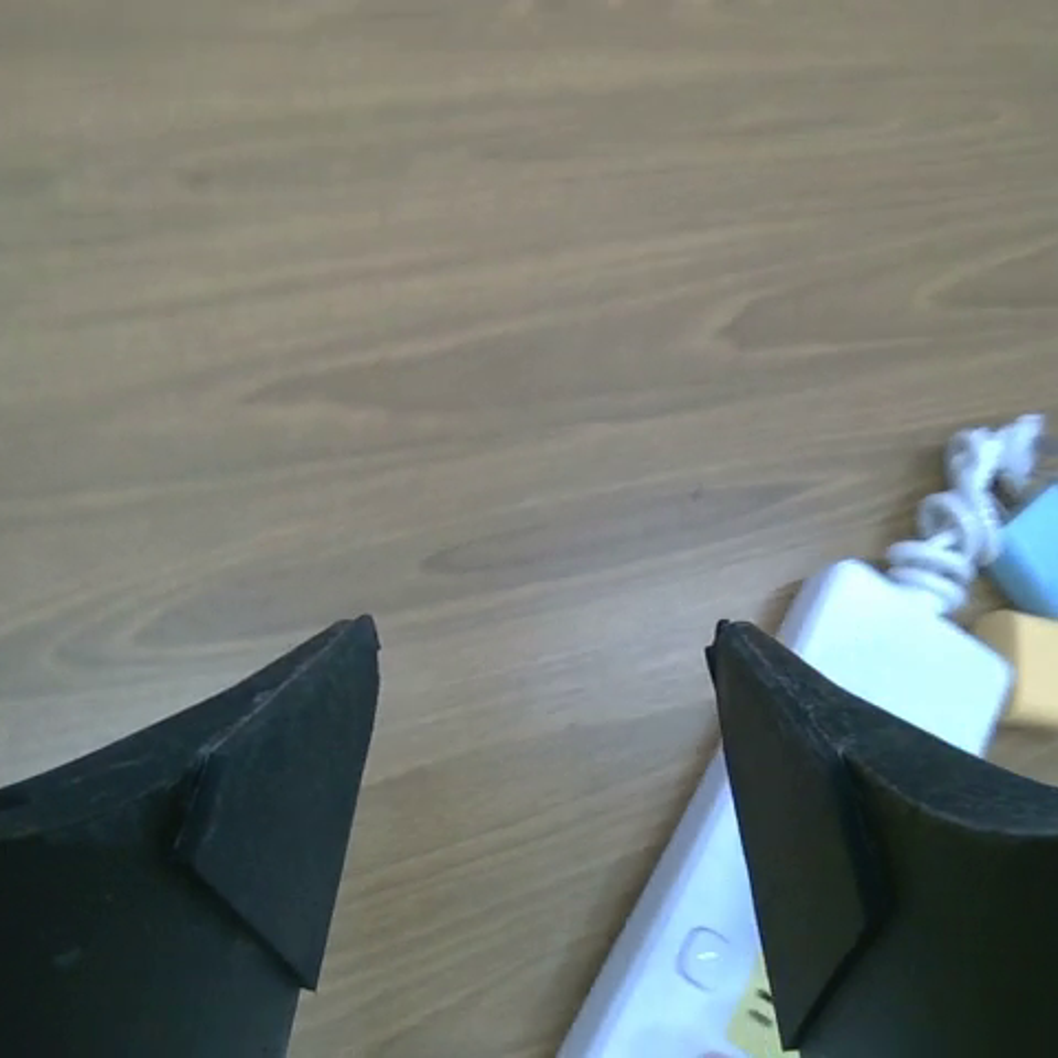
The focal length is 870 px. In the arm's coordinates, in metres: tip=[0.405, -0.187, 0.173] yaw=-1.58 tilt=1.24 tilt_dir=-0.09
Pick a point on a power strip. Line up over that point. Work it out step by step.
Power strip: pixel (684, 990)
Where the gripper would land: (462, 740)
Error right in the picture ≈ 0.069 m
Error up in the picture ≈ -0.077 m
Picture right, in the arm's axes = (cos(yaw), sin(yaw)) = (cos(-1.58), sin(-1.58)) = (-0.009, -1.000)
Picture up, in the arm's axes = (-sin(yaw), cos(yaw)) = (1.000, -0.009)
Move = error right × picture right + error up × picture up = 0.069 × (-0.009, -1.000) + (-0.077) × (1.000, -0.009) = (-0.078, -0.068) m
Target = tip + move = (0.405, -0.187) + (-0.078, -0.068) = (0.327, -0.255) m
Distance to move = √((-0.078)² + (-0.068)²) = 0.103 m
Lined up already (within 0.02 m)? 0.103 ≥ 0.02, so no
